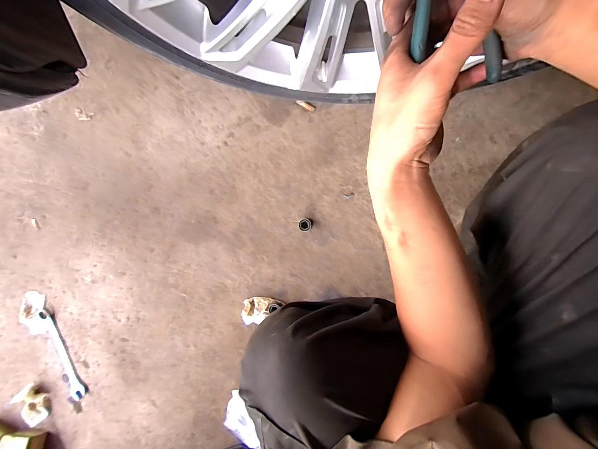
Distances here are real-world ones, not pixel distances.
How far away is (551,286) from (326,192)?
1.396 ft

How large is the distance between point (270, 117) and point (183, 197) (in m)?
0.29

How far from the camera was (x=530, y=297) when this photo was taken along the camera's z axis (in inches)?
10.76

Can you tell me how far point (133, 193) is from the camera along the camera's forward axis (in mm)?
683

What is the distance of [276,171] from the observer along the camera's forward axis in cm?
62.0

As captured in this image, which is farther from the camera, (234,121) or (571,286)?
(234,121)

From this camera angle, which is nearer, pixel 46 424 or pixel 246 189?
pixel 246 189

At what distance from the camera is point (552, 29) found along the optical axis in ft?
0.60

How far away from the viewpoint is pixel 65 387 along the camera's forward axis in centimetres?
79.5

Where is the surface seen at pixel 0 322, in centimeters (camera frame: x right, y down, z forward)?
(-92.5, 30.4, 81.8)

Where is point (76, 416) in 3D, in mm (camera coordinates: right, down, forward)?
(-670, 578, 795)

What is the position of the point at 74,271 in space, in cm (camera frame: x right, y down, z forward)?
(-62.6, 13.1, 73.6)

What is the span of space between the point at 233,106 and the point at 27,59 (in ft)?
1.28

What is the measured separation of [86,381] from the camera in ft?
2.55

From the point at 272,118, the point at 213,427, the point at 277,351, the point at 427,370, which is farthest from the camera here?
the point at 213,427

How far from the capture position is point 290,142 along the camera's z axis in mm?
609

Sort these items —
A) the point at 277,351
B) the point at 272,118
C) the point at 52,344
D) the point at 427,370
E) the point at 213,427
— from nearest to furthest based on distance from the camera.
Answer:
the point at 277,351 < the point at 427,370 < the point at 272,118 < the point at 213,427 < the point at 52,344

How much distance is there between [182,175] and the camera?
0.65 metres

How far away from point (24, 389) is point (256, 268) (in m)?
0.84

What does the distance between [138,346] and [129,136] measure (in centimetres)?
56.4

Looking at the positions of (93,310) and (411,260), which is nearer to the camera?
(411,260)

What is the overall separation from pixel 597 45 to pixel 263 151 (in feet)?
1.75

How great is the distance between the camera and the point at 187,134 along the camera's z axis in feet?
2.12
